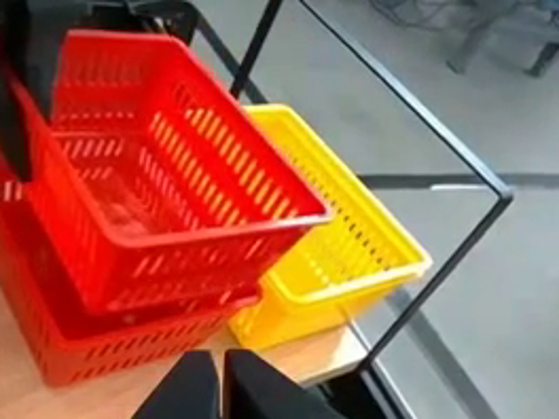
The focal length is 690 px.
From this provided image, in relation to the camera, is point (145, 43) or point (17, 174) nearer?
point (17, 174)

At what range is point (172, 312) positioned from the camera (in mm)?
319

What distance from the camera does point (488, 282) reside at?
2343mm

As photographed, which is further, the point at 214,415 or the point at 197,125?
the point at 197,125

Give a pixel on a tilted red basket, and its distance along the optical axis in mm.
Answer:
[155, 172], 406 mm

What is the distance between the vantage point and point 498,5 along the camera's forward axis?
11.128 ft

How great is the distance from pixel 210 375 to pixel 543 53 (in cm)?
411.1

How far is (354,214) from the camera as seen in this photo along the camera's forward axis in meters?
0.45

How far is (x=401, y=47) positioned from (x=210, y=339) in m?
3.27

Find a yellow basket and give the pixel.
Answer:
(335, 235)

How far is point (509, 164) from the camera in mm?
2985

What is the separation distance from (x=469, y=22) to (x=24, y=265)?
3.86m

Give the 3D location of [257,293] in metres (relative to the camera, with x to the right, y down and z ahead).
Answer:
(-0.012, 0.042, 0.342)

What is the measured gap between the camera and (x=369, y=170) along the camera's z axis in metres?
2.52

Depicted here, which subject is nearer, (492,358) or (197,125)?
(197,125)

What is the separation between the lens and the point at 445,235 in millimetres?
2408

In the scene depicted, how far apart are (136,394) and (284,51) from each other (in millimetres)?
2742

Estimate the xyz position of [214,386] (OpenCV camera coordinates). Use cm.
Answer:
(-0.9, 2.3, 8.9)

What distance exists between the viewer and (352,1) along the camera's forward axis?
3.76 m
